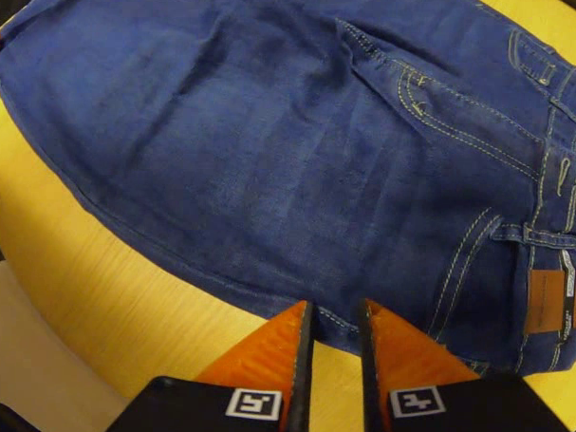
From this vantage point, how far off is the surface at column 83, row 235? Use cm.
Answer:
The camera is 15.8 cm from the surface at column 83, row 235.
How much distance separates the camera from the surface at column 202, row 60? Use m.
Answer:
Its depth is about 0.165 m.
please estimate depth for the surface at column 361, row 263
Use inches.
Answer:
Roughly 5.5 in from the viewpoint.
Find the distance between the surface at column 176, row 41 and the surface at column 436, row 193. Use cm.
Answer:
I'd say 20.3 cm.
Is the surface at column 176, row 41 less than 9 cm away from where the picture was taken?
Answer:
Nope.
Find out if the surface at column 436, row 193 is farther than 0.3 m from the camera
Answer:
Nope.
